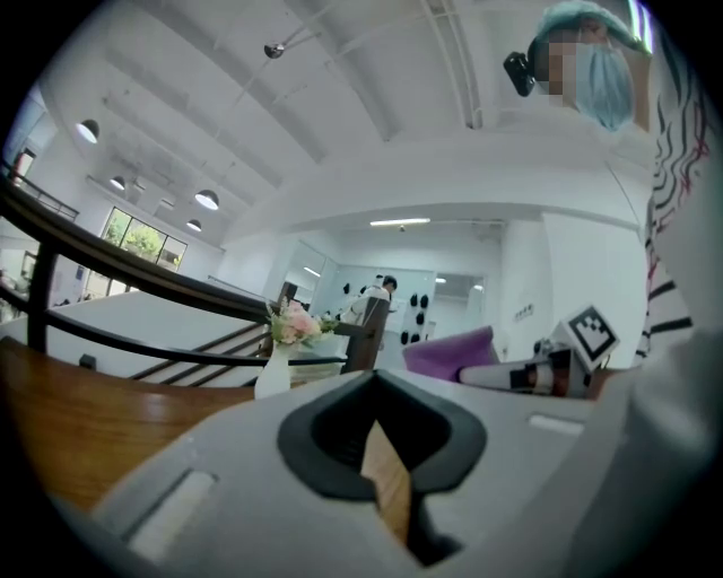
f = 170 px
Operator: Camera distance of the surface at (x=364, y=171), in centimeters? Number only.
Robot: 209.0
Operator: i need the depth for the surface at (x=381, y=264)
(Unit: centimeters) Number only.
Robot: 388.9
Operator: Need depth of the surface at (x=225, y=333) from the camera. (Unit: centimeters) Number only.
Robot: 152.8
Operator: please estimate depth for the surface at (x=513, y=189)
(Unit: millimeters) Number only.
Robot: 1109
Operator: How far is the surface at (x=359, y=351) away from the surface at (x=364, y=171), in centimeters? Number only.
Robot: 226.9
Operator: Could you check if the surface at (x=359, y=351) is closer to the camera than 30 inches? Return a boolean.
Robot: false
